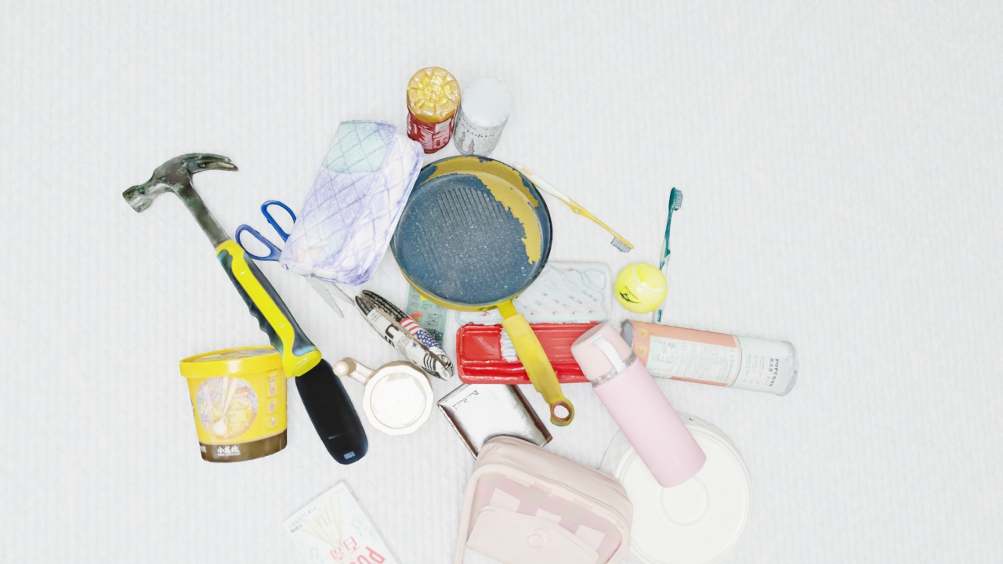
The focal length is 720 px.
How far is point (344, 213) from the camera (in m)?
0.800
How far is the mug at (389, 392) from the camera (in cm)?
83.6
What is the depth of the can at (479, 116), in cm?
85.5
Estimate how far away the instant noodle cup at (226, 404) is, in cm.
81.4
